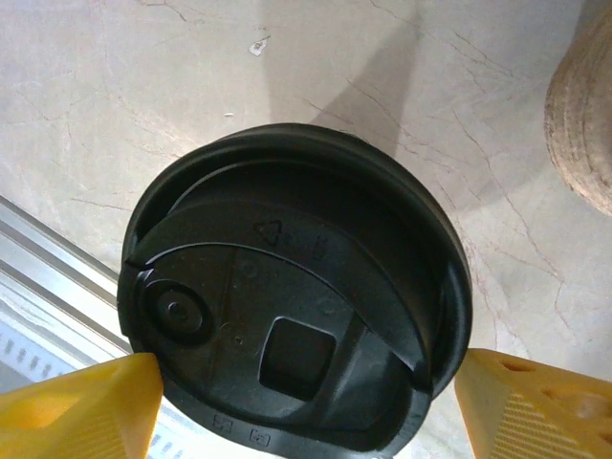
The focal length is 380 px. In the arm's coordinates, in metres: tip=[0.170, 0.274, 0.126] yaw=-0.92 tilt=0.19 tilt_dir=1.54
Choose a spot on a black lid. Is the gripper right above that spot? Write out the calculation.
Black lid: pixel (294, 279)
Going straight down, the gripper lands at: (307, 372)
Error right in the picture ≈ -0.001 m
Error up in the picture ≈ 0.031 m
Picture right, in the arm's axes = (cos(yaw), sin(yaw)) = (cos(-0.92), sin(-0.92)) = (0.606, -0.796)
Picture up, in the arm's axes = (-sin(yaw), cos(yaw)) = (0.796, 0.606)
Move = error right * picture right + error up * picture up = -0.001 * (0.606, -0.796) + 0.031 * (0.796, 0.606) = (0.024, 0.020) m
Target = tip + move = (0.170, 0.274) + (0.024, 0.020) = (0.194, 0.294) m
Distance to move = sqrt(0.024^2 + 0.020^2) = 0.031 m
Lined up (within 0.02 m)? 0.031 >= 0.02, so no
